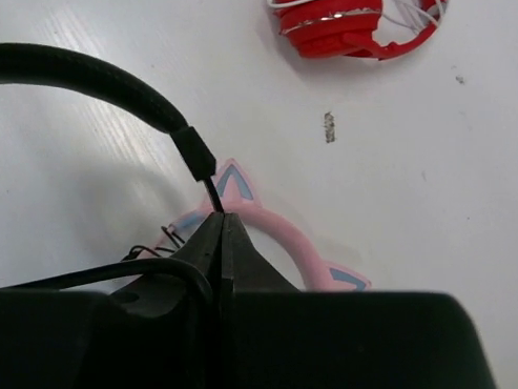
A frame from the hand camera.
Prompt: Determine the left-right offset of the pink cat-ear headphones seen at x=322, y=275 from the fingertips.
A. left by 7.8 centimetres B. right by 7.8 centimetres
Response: B

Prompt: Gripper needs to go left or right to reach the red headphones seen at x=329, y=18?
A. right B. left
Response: A

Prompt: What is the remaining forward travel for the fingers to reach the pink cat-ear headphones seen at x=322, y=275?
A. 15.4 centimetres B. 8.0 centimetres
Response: B

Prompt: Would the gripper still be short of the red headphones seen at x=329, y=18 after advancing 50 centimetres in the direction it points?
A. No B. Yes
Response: A

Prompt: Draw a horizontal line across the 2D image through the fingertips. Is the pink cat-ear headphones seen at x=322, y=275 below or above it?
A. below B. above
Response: A

